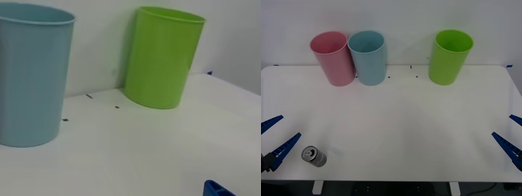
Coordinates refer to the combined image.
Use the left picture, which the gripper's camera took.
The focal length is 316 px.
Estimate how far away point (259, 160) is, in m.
0.63
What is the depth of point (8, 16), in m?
0.59
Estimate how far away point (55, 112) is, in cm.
57.3
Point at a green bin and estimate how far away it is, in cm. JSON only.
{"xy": [161, 58], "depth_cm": 73.6}
